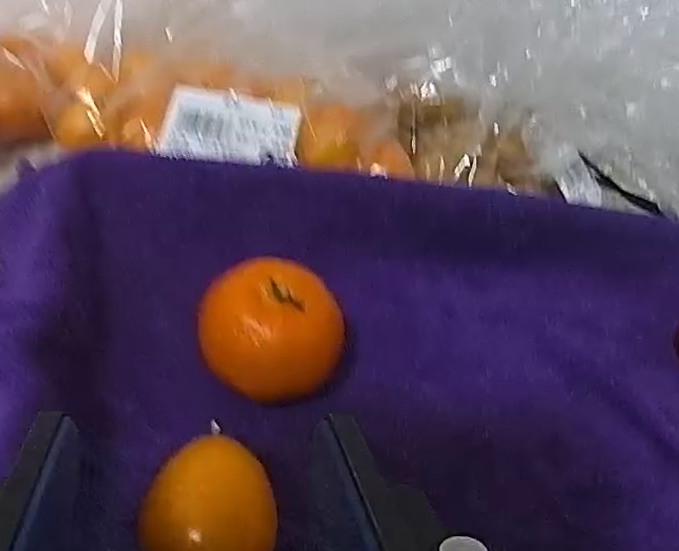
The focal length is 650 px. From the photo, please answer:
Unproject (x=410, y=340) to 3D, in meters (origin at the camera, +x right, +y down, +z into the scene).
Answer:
(0.026, 0.023, 0.232)

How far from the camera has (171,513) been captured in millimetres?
131

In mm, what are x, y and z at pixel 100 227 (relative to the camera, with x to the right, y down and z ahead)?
(-78, -16, 202)

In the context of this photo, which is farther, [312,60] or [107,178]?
[312,60]

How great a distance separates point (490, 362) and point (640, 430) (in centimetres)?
6.8

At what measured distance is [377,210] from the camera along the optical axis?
0.25 metres

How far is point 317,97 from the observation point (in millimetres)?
300

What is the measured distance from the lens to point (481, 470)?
7.71 inches

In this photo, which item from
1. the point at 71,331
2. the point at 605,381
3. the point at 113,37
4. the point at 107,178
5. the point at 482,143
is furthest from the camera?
the point at 482,143

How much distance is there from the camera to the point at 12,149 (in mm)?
264

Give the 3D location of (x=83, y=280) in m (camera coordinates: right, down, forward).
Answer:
(-0.074, 0.002, 0.179)

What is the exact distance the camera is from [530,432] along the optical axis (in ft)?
0.70

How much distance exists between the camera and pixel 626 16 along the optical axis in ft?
1.12

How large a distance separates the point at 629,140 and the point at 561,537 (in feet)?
0.88

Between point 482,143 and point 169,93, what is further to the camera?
point 482,143

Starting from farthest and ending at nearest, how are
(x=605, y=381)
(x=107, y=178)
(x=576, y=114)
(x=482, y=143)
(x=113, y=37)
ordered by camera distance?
(x=576, y=114)
(x=482, y=143)
(x=113, y=37)
(x=605, y=381)
(x=107, y=178)

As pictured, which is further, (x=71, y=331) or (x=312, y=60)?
(x=312, y=60)

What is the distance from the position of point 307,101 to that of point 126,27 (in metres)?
0.09

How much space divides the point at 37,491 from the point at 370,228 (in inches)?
7.05

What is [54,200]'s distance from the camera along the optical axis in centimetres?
19.1

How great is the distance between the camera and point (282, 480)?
0.17m

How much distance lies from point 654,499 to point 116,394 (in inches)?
7.31

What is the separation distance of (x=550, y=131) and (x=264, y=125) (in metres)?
0.15
